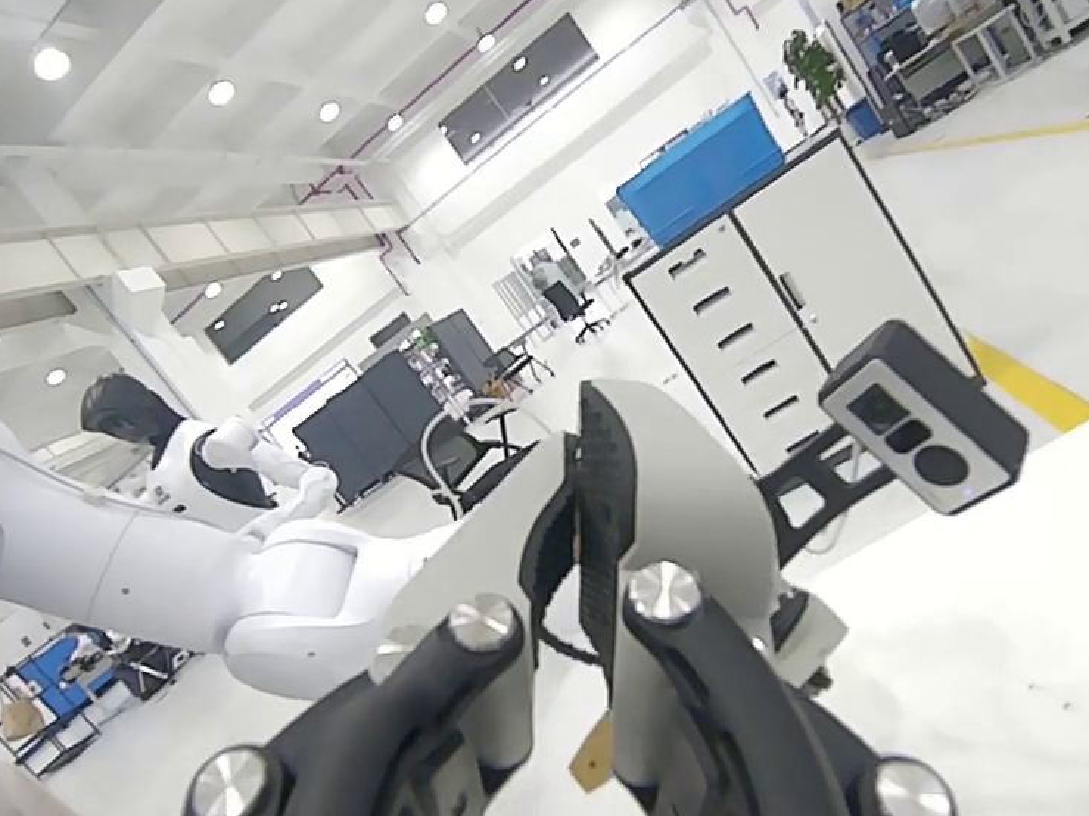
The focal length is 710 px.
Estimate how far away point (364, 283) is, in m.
6.705
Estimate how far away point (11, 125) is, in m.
4.165
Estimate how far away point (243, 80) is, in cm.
537.0
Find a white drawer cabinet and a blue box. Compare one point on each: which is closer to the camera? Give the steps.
White drawer cabinet: pixel (753, 318), depth ~ 212.7 cm
Blue box: pixel (699, 177), depth ~ 185.8 cm
Compare the depths: 185.8 < 212.7
Closer to the camera: blue box
